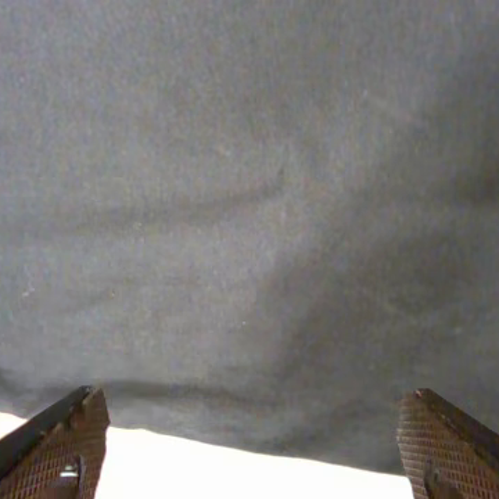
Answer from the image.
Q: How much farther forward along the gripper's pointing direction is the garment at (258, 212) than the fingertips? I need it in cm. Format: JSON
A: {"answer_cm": 9.1}
